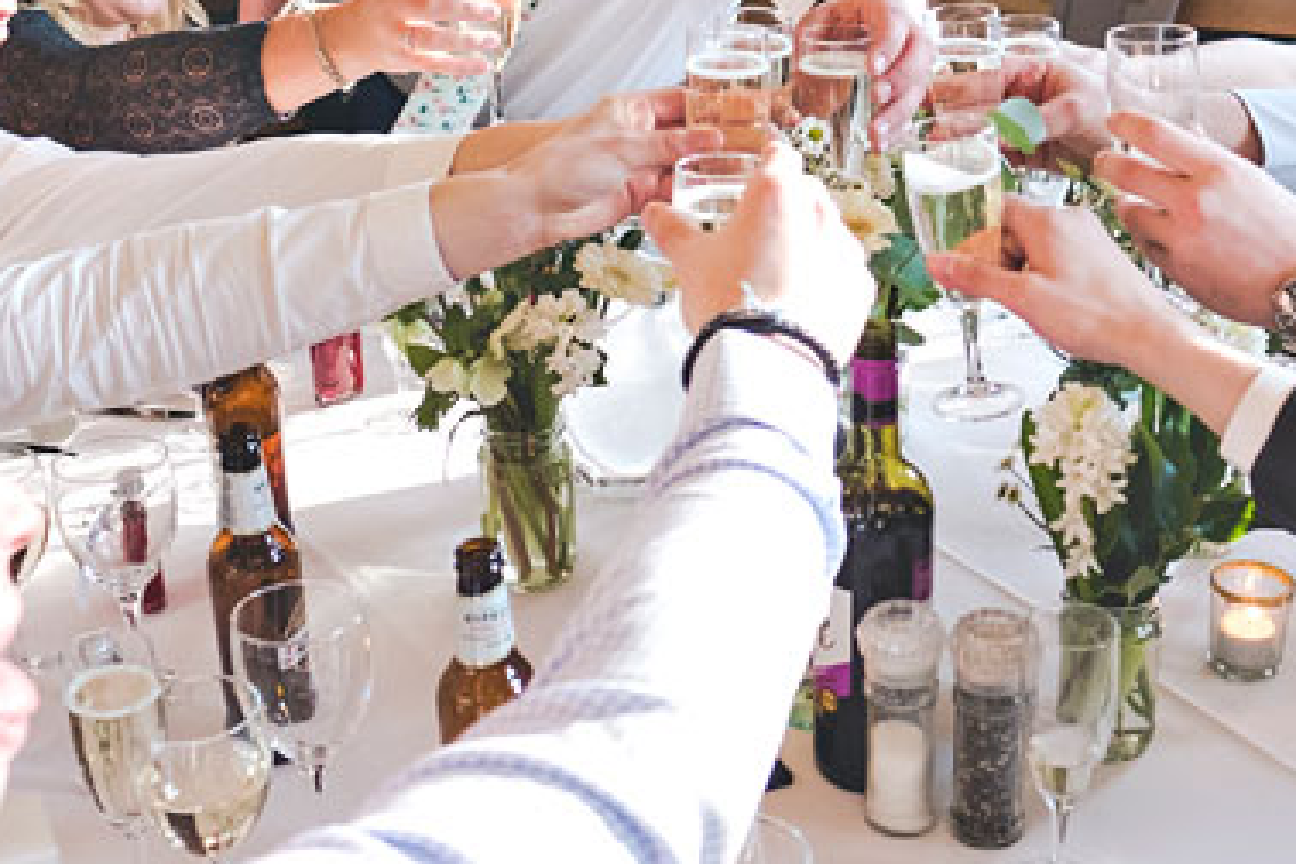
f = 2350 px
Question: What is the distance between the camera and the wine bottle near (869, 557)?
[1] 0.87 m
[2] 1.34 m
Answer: 2

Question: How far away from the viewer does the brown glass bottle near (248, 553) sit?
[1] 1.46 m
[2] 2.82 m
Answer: 1

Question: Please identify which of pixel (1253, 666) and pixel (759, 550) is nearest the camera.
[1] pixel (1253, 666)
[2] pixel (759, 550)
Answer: 2

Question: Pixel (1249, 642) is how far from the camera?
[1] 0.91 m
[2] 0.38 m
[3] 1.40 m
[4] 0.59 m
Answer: 3

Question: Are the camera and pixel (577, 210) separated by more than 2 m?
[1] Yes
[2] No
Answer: 2

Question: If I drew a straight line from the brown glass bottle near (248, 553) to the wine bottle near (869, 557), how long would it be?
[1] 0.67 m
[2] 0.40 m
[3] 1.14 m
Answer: 2

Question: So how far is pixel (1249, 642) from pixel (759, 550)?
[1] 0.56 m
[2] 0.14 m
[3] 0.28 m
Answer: 1

